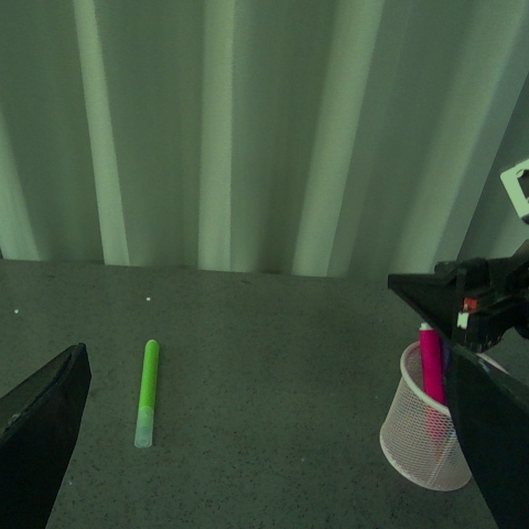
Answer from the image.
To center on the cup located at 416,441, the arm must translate right.
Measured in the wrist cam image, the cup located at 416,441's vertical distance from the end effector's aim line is 235 millimetres down.
